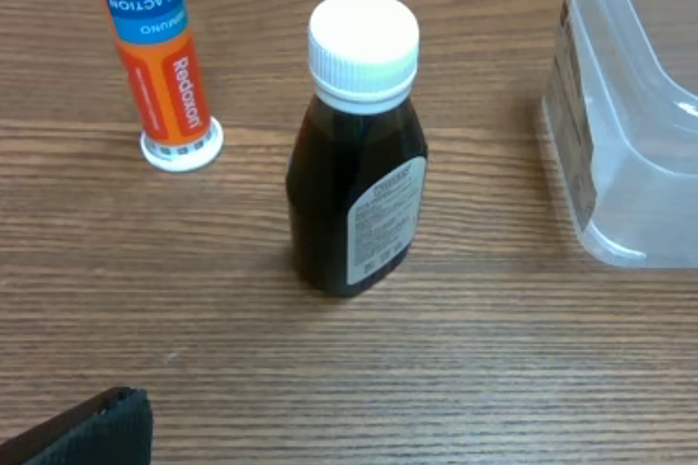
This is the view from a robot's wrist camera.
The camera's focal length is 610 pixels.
- need to line the fingers up with the white cap, which way, left or right?
- left
- Determine how far the end effector tips are from the orange tube. I need it in inches. No need to be exact. Spell it out.
- seven inches
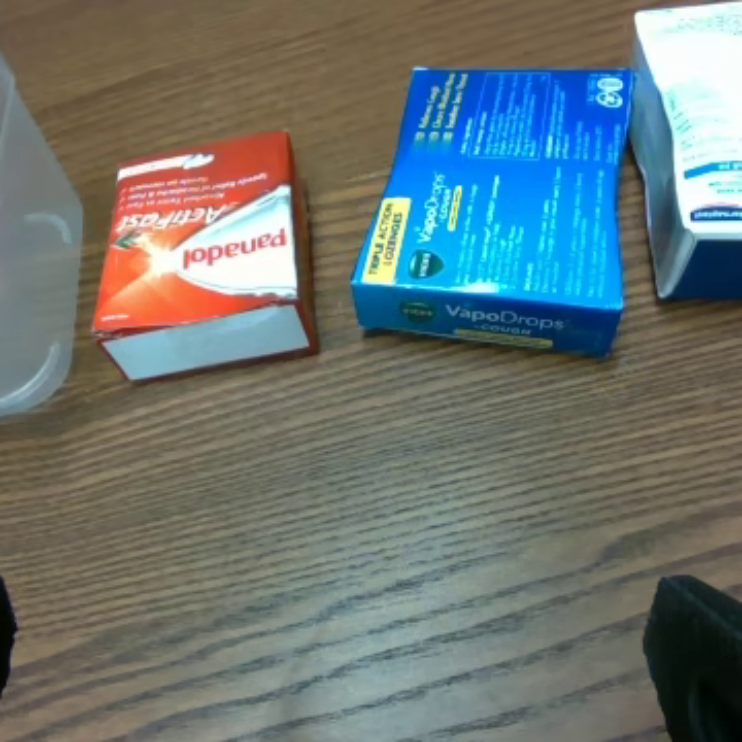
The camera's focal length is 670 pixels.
- need to line the fingers up with the red Panadol box @ (200, 260), which way, left or right?
- left
